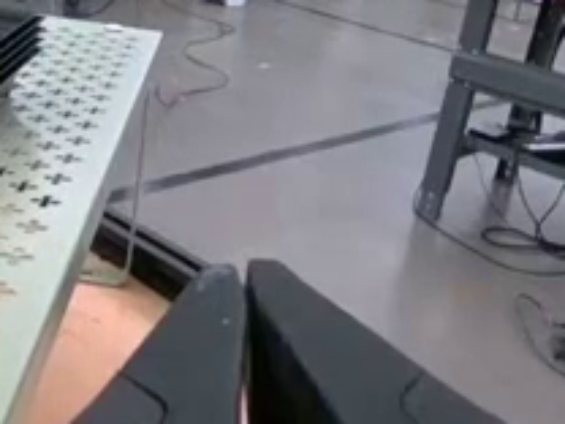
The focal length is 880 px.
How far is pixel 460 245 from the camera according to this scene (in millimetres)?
2788

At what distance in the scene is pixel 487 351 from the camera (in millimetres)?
2250

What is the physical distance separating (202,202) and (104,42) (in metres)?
2.275

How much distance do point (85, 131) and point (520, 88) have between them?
242.5cm

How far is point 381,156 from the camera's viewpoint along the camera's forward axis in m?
3.322

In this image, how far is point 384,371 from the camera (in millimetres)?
77

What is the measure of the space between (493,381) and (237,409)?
7.019 feet

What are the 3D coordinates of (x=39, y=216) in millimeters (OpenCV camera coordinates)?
(-61, 1, 213)

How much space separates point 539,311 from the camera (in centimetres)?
251.1

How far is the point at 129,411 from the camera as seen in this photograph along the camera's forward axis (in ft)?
0.223

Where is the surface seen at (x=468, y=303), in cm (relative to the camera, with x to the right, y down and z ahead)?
(47.6, 23.5, 245.1)

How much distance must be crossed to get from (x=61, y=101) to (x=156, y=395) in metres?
0.247

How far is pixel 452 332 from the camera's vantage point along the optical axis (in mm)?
2292

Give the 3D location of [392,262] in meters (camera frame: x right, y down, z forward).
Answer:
(0.297, 0.138, 2.589)

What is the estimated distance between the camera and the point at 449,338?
2.259 meters

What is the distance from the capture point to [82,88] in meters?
0.321

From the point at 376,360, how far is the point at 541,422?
206.8 cm
